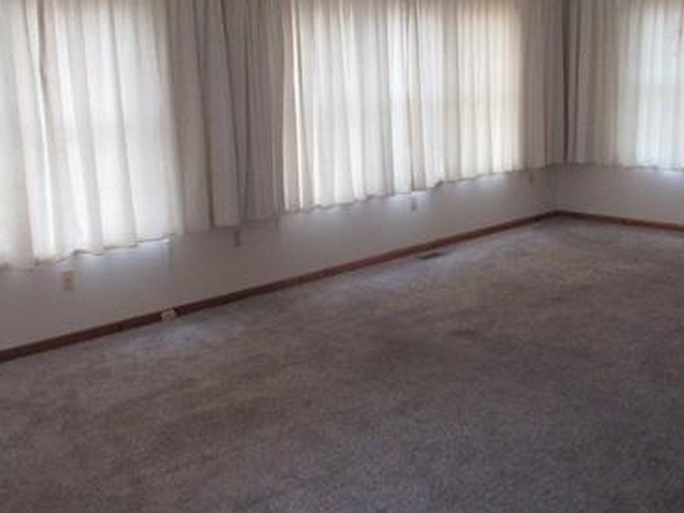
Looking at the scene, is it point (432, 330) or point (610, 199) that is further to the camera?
point (610, 199)

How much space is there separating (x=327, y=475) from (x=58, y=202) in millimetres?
2410

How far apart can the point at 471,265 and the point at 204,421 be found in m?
3.19

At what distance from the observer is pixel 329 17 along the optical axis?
5655 millimetres

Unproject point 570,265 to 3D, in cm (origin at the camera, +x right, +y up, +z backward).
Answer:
(181, -7, -621)

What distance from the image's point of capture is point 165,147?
4968 mm

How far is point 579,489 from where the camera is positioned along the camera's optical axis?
2.99 m

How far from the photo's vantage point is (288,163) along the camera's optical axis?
561 centimetres

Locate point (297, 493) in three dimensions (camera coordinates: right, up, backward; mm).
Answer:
(-171, -914, -3053)

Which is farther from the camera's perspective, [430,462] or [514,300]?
[514,300]

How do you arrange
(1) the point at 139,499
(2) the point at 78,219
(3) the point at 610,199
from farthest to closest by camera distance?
(3) the point at 610,199
(2) the point at 78,219
(1) the point at 139,499

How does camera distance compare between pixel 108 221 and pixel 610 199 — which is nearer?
pixel 108 221

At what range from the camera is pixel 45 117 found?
4460 millimetres

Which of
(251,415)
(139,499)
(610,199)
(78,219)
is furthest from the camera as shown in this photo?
(610,199)

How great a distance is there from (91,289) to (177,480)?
2.06 m

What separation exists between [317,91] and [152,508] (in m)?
3.51

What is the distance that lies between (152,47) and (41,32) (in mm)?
679

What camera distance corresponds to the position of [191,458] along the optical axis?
3.37 m

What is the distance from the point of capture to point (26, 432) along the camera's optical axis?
145 inches

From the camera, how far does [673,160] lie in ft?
23.2

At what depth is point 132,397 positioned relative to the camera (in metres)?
4.02

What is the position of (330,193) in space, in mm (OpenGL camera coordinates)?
(-84, 479, -5915)

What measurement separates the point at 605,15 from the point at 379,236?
3099 mm
